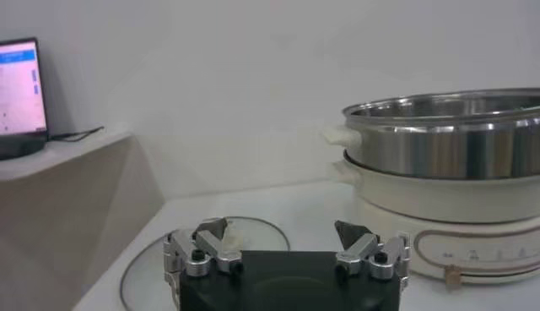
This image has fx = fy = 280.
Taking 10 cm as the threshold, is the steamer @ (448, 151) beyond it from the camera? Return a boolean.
true
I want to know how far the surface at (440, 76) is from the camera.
around 69 cm
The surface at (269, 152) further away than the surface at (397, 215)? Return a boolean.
true
